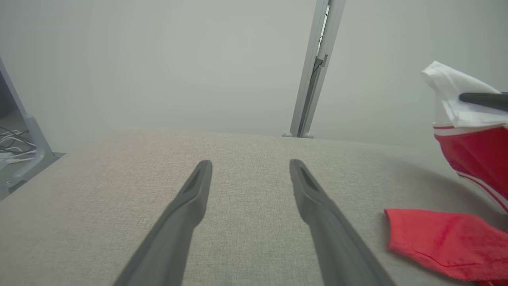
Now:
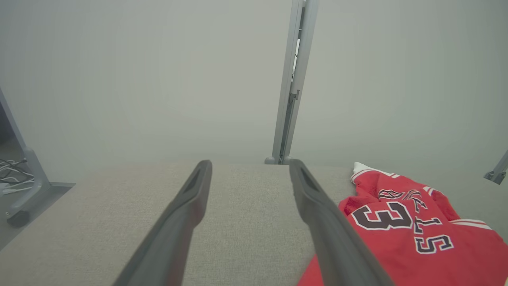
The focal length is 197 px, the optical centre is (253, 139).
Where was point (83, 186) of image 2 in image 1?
[79, 150]
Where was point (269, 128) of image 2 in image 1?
[289, 100]
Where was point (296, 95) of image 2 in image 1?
[323, 61]
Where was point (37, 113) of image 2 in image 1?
[36, 75]
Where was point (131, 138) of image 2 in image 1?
[137, 106]
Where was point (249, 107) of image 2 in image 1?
[268, 75]
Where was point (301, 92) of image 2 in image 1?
[329, 58]
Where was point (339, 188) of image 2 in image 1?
[380, 164]
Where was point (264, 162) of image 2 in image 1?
[282, 135]
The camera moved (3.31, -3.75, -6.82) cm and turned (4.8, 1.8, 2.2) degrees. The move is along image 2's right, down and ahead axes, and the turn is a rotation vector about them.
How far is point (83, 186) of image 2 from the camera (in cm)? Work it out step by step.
In image 1: (79, 150)
Lens distortion: too large to triangulate
Depth ≈ 38.5 cm
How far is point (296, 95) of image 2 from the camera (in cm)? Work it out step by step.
In image 1: (323, 61)
Lens distortion: small
Corrected for the turn = (323, 61) rotated by (-4.8, -1.8, -2.2) degrees = (312, 78)
Disparity in y = 78 - 95 = -17 px
Pixels from centre = 78 - 139 = -61 px
Depth = (focal length × move down - pixels from centre × move ahead) / disparity = (197 × (-3.75) - (-61) × (-6.82)) / (-17) = (-738.75 - 416.02) / (-17) = -1154.77 / (-17) = 67.9 cm
